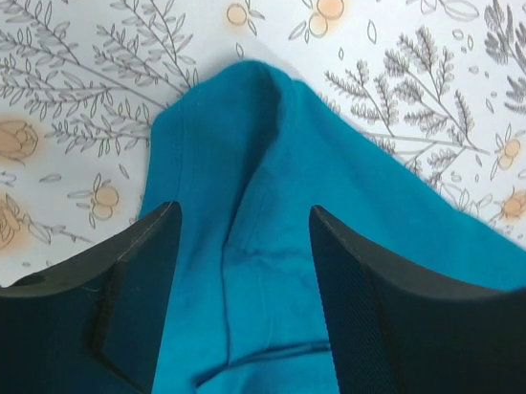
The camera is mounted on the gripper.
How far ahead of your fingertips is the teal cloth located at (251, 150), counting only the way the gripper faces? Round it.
around 0.03 m

